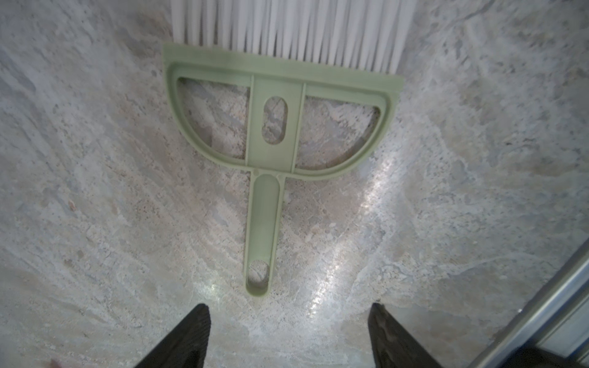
To bring the fingertips to the green brush located at 273,127, the gripper must move 0.4 cm left, 7.0 cm up and 5.1 cm forward.
